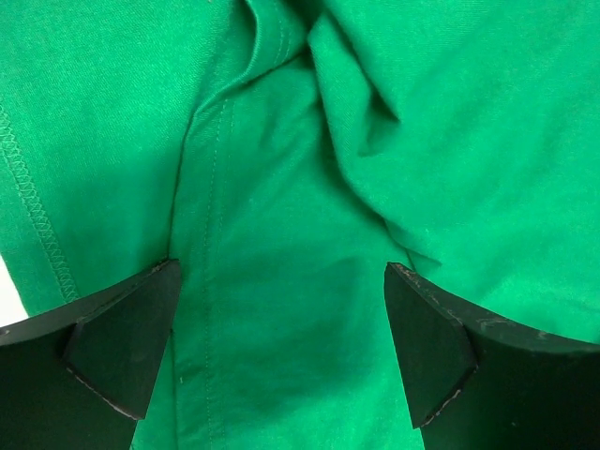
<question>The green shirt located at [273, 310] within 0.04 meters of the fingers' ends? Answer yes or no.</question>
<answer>yes</answer>
